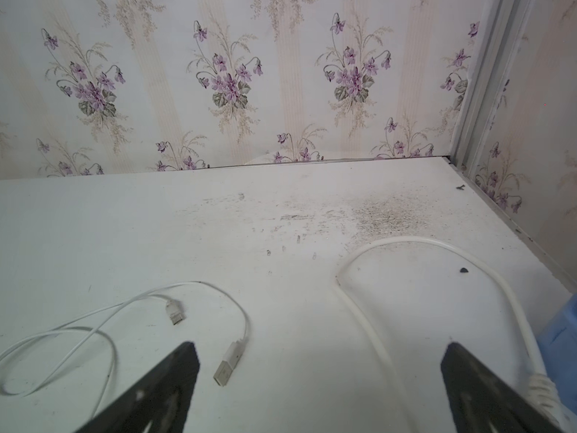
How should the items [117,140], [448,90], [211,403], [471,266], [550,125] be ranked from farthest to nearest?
[117,140]
[448,90]
[550,125]
[471,266]
[211,403]

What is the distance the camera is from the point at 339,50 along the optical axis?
398 millimetres

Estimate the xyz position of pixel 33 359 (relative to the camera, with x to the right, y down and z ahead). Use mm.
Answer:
(-211, 111, 228)

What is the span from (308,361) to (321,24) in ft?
1.415

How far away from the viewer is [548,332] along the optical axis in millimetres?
162

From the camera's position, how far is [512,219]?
0.352 metres

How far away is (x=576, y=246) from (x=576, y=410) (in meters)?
0.215

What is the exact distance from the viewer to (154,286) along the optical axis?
0.277 m

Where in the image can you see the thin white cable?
(111, 311)

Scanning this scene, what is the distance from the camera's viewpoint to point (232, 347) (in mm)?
209

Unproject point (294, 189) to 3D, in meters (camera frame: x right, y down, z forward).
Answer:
(0.012, -0.041, 0.410)

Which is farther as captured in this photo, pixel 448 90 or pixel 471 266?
pixel 448 90

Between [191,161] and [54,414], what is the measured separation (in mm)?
407

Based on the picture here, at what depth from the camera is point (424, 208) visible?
34.4cm

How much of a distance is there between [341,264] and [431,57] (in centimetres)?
36.8

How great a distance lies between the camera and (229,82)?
438 millimetres

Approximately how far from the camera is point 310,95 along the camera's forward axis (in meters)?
0.439

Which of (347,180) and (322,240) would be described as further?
(347,180)
